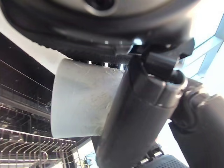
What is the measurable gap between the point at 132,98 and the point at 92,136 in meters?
0.06

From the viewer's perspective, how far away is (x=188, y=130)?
0.06 metres

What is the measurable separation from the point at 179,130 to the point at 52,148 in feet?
1.59

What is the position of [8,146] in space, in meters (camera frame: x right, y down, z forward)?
(-0.312, 0.168, 0.295)

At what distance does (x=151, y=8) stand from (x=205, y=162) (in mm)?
84

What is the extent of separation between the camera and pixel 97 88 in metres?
0.08

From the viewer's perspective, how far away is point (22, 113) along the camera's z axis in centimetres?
27.1

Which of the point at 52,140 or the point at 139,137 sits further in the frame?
the point at 52,140

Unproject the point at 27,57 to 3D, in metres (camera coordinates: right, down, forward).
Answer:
(-0.146, -0.050, 0.171)

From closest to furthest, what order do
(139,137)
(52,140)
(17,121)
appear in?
(139,137) → (17,121) → (52,140)

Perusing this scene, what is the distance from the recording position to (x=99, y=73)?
0.08 metres

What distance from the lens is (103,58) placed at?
0.222 feet

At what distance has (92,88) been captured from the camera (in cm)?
7.8

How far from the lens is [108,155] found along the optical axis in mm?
73

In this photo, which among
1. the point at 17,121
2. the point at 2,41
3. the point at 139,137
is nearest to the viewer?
the point at 139,137

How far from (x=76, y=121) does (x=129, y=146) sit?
42 mm

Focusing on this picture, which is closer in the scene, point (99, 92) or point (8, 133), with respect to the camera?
point (99, 92)

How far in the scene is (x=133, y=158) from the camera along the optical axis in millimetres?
71

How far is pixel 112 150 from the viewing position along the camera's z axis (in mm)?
70

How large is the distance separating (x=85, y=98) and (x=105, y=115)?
20 millimetres

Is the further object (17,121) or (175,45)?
(17,121)

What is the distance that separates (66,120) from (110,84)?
42 mm

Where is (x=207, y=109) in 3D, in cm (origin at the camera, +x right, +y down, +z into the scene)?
(4.8, 1.1, 5.7)
